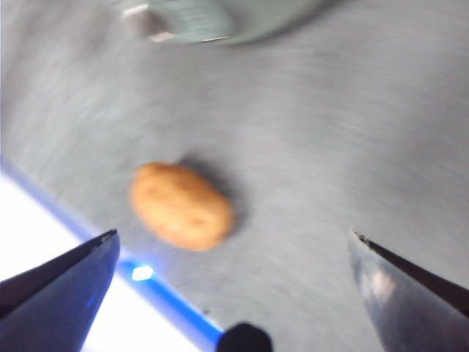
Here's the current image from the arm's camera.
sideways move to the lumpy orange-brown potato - left by 0.054 metres
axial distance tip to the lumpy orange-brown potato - 0.132 metres
